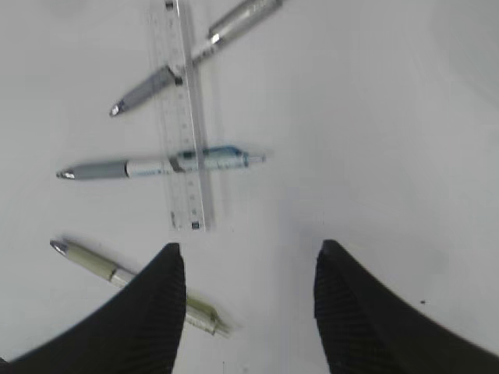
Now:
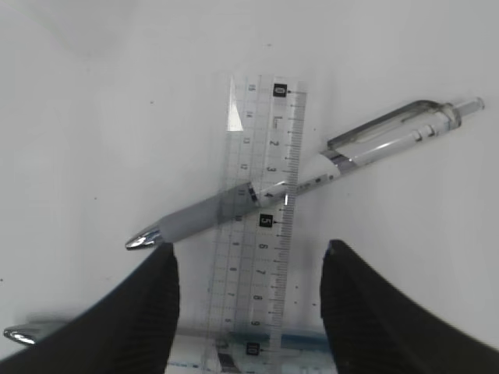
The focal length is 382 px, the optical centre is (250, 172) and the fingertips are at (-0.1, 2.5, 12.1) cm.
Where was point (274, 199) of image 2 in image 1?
[180, 69]
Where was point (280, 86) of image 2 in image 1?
[168, 2]
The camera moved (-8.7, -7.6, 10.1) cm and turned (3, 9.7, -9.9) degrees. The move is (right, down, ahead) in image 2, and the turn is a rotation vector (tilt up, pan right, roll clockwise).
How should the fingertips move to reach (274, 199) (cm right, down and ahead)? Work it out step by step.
Match in image 1: (180, 69)
Lens distortion: small
Without the rotation = (180, 69) rotated by (-3, -9.7, 9.9) degrees = (130, 70)
Disparity in x = 130 - 274 = -144 px
Pixels from centre = 130 - 250 = -120 px
Depth = (focal length * move right - pixels from centre * move ahead) / disparity = (382 * (-8.7) - (-120) * 10.1) / (-144) = (-3323.4 - (-1212)) / (-144) = -2111.4 / (-144) = 14.7 cm
Right of the camera = (x - centre x) * depth / focal length = (274 - 250) * 14.7 / 382 = 0.9 cm
Down from the camera = (y - centre y) * depth / focal length = (199 - 172) * 14.7 / 382 = 1.0 cm
From the fingertips = (right, down, depth) - fingertips = (0.9, 1.0, 14.7) - (-0.1, 2.5, 12.1) = (1.0, -1.5, 2.6) cm
Would closing now pinch that exact spot? no
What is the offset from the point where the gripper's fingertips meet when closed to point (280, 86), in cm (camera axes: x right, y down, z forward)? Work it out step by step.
Match in image 1: (168, 2)
Lens distortion: small
Without the rotation = (168, 2) rotated by (-3, -9.7, 9.9) degrees = (130, 1)
Disparity in x = 130 - 280 = -150 px
Pixels from centre = 130 - 250 = -120 px
Depth = (focal length * move right - pixels from centre * move ahead) / disparity = (382 * (-8.7) - (-120) * 10.1) / (-150) = (-3323.4 - (-1212)) / (-150) = -2111.4 / (-150) = 14.1 cm
Right of the camera = (x - centre x) * depth / focal length = (280 - 250) * 14.1 / 382 = 1.1 cm
Down from the camera = (y - centre y) * depth / focal length = (86 - 172) * 14.1 / 382 = -3.2 cm
From the fingertips = (right, down, depth) - fingertips = (1.1, -3.2, 14.1) - (-0.1, 2.5, 12.1) = (1.2, -5.7, 2.0) cm
Would closing now pinch that exact spot? no
